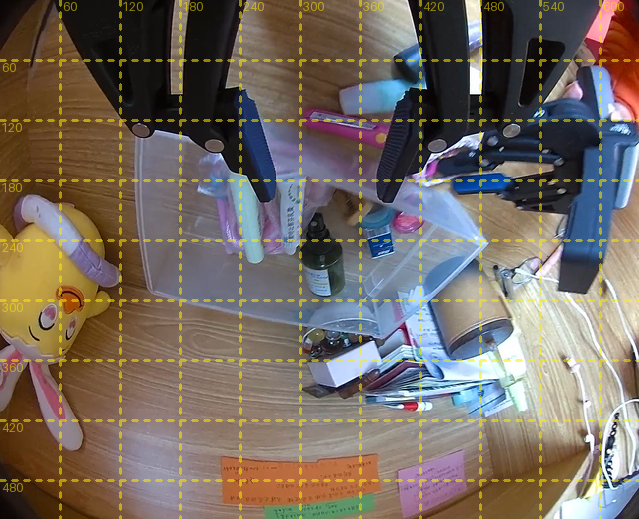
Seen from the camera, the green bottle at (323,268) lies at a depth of 24cm.
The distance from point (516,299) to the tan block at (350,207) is 41cm.
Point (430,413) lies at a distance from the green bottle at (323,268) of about 33cm.
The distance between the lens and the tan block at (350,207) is 21cm.
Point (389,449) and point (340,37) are 47cm apart.
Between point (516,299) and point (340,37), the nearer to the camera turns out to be point (340,37).
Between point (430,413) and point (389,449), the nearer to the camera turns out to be point (389,449).
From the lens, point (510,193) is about 17cm away.
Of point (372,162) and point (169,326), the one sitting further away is point (169,326).
